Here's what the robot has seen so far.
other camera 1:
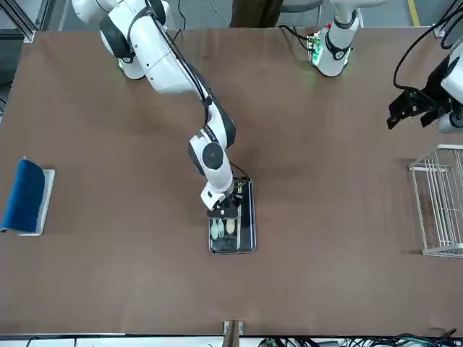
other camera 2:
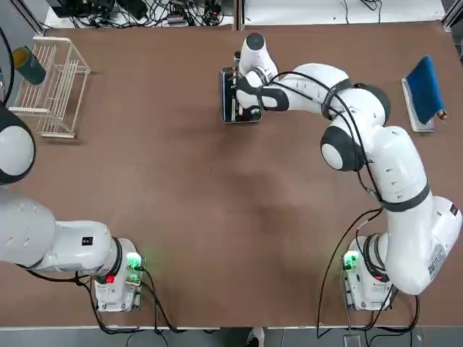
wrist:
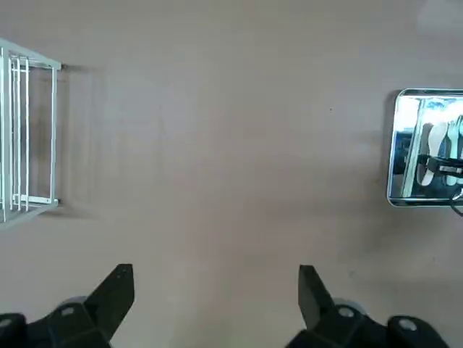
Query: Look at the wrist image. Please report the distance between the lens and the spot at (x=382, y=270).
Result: 685 millimeters
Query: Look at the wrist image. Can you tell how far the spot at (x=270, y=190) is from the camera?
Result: 651 millimeters
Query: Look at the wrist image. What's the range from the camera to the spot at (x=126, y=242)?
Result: 662 millimeters
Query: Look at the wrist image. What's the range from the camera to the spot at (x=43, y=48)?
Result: 594 millimeters
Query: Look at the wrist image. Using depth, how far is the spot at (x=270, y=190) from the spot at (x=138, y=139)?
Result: 319 millimeters
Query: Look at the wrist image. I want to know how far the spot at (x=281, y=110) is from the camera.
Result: 625 millimeters
